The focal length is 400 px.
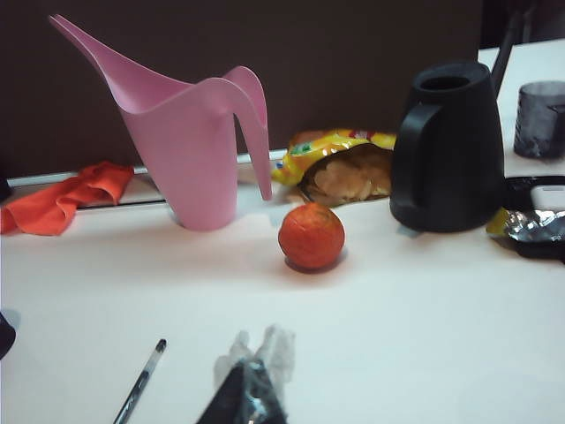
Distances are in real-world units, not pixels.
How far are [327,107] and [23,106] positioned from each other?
55.6 centimetres

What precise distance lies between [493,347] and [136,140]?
0.450 metres

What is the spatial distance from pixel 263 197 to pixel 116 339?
0.232 meters

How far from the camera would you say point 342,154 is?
0.608 metres

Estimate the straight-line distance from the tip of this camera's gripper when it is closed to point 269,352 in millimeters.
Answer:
283

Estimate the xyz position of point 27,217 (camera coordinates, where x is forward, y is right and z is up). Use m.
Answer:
(0.670, -0.431, -0.012)

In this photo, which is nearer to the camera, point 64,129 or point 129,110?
point 129,110

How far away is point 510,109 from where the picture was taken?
2.531ft

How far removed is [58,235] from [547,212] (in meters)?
0.667

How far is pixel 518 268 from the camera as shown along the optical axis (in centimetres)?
41.3

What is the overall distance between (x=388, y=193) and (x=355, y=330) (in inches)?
10.28

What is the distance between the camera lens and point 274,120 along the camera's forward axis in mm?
711

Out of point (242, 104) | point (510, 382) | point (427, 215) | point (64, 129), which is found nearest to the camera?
point (510, 382)

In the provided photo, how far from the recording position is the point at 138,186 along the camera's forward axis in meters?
0.753

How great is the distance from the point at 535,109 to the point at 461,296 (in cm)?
34.1

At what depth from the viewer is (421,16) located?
59.8 cm

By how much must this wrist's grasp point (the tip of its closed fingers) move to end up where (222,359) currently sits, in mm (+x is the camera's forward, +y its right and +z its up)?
(274, -51, -99)

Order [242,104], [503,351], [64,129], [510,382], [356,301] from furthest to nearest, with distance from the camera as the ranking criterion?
[64,129] → [242,104] → [356,301] → [503,351] → [510,382]

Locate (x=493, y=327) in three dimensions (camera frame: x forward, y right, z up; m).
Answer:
(0.354, 0.180, -0.102)

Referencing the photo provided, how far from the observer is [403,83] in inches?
25.79

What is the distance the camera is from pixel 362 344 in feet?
1.180

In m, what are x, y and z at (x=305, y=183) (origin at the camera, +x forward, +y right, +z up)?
(0.620, 0.028, 0.042)

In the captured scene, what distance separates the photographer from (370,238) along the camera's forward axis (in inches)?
19.57

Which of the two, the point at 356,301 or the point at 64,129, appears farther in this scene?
the point at 64,129

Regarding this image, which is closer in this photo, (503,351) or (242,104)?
(503,351)

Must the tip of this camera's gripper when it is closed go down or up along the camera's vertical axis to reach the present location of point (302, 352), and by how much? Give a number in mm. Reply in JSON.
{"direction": "down", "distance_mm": 90}

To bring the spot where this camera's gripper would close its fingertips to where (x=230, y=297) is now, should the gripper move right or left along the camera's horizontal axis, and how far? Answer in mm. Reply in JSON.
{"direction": "left", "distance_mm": 54}
